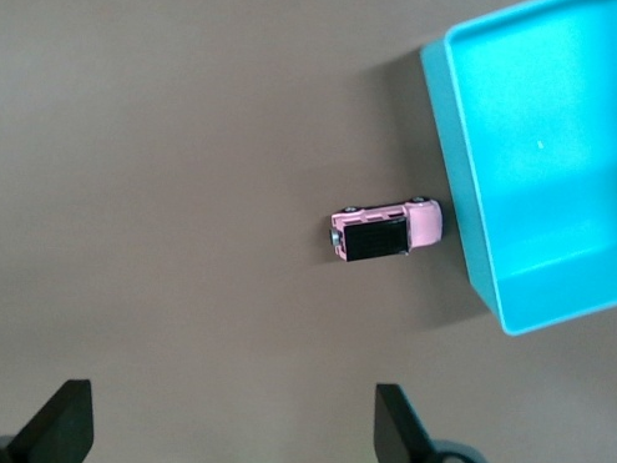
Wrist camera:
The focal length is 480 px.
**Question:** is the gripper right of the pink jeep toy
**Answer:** no

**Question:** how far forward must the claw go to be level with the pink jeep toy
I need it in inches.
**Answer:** Around 14.9 inches to go.

